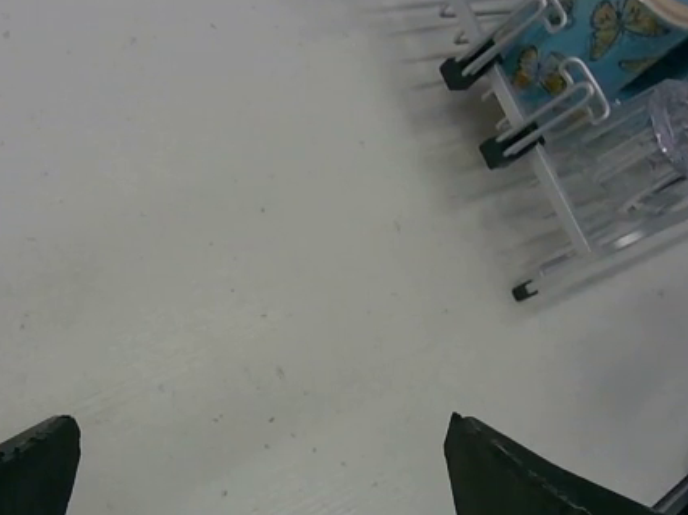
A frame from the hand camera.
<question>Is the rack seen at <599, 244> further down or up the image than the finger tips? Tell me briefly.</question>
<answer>The rack seen at <599, 244> is further up in the image.</answer>
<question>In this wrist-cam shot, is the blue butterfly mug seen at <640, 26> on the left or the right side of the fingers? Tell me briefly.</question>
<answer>Right, that's it.</answer>
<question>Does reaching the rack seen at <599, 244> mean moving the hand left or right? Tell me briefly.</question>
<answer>Right!</answer>
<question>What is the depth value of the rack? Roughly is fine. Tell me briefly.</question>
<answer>Depth: 41cm.</answer>
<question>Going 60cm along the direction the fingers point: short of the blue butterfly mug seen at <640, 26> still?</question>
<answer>no</answer>
